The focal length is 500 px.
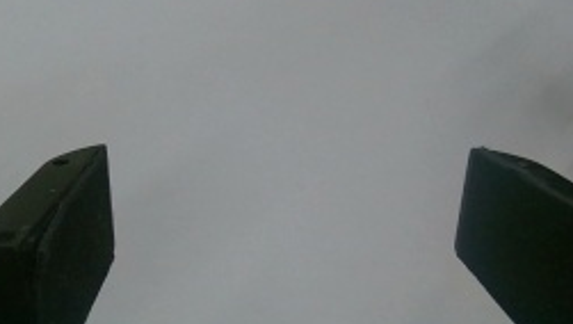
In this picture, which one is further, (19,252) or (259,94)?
(259,94)

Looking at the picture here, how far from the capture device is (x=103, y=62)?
25.3 cm

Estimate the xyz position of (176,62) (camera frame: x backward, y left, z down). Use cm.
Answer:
(-26.9, 6.1, -5.5)

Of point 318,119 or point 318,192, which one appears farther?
point 318,119

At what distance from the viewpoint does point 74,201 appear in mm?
77

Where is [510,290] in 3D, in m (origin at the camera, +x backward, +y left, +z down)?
(-0.091, -0.039, 0.023)

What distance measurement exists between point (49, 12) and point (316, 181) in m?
0.17

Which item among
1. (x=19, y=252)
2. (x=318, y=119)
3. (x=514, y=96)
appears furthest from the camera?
(x=514, y=96)

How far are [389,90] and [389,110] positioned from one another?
1.7 centimetres

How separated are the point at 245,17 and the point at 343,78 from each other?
0.07 meters

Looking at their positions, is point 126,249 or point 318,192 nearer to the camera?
point 126,249

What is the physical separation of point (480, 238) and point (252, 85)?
195 millimetres

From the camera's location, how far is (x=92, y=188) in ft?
0.28

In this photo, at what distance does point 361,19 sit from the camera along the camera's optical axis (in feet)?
1.12

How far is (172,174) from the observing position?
0.751 ft

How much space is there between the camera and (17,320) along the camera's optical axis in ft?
0.21

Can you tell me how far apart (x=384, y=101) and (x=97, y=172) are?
237mm

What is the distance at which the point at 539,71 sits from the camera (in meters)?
0.37

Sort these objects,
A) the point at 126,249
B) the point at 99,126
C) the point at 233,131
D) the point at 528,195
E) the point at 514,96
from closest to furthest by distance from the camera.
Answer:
the point at 528,195
the point at 126,249
the point at 99,126
the point at 233,131
the point at 514,96

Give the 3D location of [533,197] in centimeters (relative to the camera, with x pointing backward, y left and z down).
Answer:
(-8.6, -4.1, 0.6)

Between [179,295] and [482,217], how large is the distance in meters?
0.14

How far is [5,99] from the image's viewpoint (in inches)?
8.79

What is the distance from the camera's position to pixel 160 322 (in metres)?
0.19
